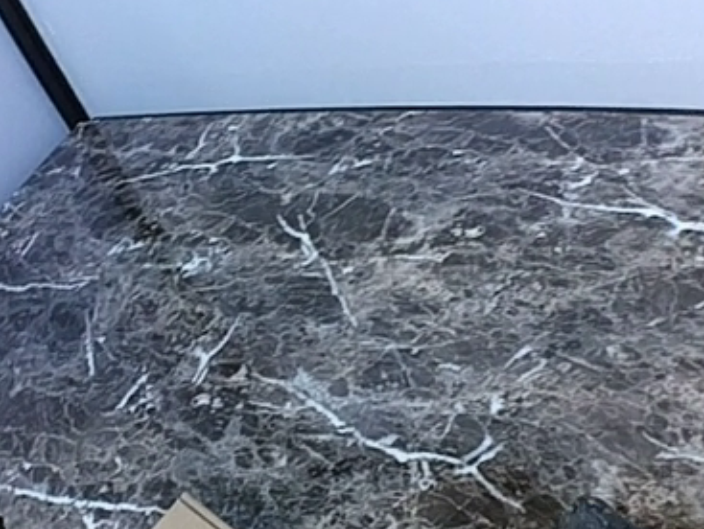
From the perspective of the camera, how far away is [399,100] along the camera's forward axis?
72.4cm

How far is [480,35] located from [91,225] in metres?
0.479

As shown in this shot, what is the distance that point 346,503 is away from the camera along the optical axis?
0.407m

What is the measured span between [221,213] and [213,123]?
191mm

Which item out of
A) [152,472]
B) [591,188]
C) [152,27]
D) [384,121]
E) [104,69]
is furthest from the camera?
[104,69]

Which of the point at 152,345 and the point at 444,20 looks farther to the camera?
the point at 444,20

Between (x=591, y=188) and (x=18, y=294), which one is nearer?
(x=591, y=188)

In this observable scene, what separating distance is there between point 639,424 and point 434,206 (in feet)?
0.883

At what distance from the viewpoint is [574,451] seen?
0.387 metres

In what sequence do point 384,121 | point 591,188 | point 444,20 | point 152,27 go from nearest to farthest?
point 591,188 < point 444,20 < point 384,121 < point 152,27

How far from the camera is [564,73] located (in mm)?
620

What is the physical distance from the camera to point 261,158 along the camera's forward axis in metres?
0.708

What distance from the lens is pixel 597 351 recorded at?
429 millimetres

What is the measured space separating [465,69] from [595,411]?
39.7 centimetres

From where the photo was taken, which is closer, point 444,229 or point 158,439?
point 158,439

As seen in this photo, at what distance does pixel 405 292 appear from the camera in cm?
51.8

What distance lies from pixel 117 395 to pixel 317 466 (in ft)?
0.648

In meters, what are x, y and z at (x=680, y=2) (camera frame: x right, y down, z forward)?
(0.303, -0.227, 0.514)

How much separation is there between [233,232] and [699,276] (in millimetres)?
421

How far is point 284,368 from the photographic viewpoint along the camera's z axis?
498 millimetres

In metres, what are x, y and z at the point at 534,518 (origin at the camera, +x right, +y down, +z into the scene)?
(0.110, 0.152, 0.365)

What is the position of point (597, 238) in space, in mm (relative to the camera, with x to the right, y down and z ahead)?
(194, -18, 496)

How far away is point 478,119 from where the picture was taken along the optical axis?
0.644m
